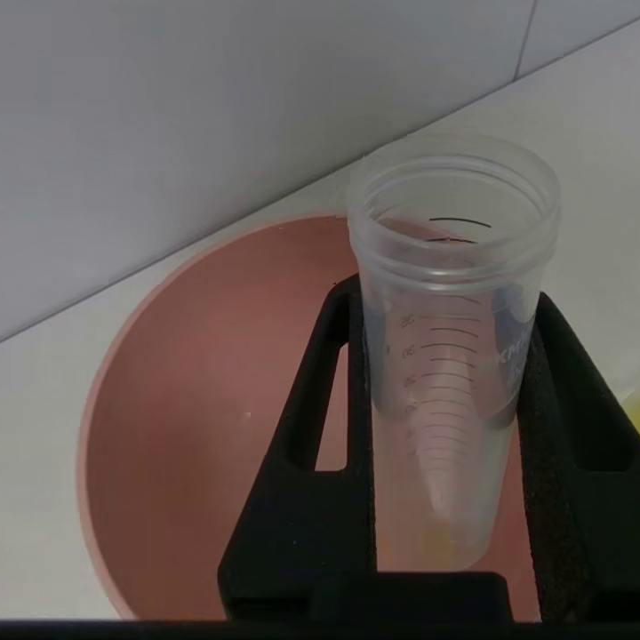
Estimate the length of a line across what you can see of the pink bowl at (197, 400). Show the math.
Physical size ≈ 12.4 cm
Edges: (117, 608), (262, 228)
Size in pixels = √((262 − 117)² + (608 − 228)²) = 407 px
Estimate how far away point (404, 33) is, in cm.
27.1
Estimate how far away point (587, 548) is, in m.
0.07
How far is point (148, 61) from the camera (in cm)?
20.5
